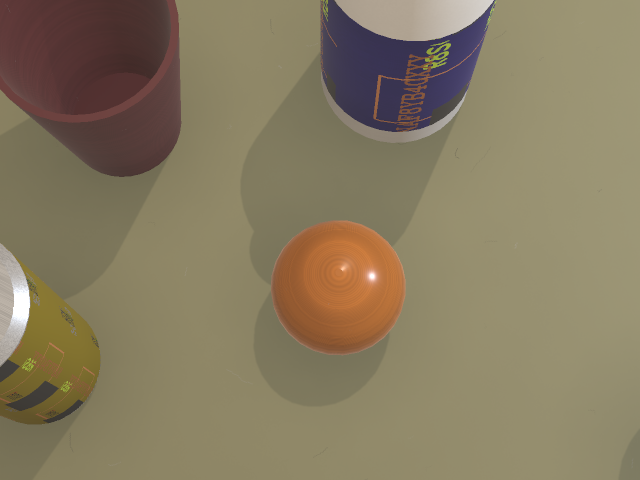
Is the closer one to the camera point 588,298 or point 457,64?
point 457,64

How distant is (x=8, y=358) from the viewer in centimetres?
37.8

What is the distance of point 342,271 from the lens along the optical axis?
1.506ft

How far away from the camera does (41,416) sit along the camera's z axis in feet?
1.556

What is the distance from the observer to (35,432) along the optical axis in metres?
0.500

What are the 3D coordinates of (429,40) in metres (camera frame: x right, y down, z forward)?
(0.040, -0.072, 0.423)

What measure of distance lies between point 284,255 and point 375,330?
4.8 cm

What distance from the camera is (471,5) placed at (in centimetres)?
40.7

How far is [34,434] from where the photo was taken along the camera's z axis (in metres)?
0.500

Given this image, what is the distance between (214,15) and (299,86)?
0.054m

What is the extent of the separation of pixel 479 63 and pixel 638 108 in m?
0.076

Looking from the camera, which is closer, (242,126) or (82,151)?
(82,151)

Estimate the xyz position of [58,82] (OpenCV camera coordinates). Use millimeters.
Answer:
(-114, -69, 508)

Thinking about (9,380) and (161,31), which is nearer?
(9,380)

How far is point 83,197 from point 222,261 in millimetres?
70

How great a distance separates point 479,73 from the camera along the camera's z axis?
0.540 metres

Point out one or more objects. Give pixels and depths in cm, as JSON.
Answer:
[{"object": "ball", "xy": [338, 287], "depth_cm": 45.8}]

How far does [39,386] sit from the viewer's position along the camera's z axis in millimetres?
428
